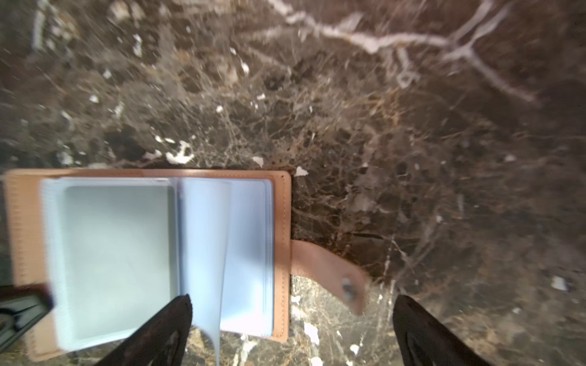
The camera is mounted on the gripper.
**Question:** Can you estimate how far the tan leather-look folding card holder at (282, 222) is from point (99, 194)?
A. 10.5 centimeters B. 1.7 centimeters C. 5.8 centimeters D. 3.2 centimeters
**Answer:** A

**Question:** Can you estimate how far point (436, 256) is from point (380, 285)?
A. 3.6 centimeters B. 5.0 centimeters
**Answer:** A

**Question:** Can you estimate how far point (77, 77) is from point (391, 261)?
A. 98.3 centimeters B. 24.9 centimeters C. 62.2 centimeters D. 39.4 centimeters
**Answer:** B

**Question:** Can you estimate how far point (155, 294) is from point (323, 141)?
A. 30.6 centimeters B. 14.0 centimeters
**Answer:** B

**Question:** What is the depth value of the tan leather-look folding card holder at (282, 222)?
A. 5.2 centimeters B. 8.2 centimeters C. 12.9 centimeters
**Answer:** C

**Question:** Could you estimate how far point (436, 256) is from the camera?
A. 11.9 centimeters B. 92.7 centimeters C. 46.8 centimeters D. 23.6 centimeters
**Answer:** A

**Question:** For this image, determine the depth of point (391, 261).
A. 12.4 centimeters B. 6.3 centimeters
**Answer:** A

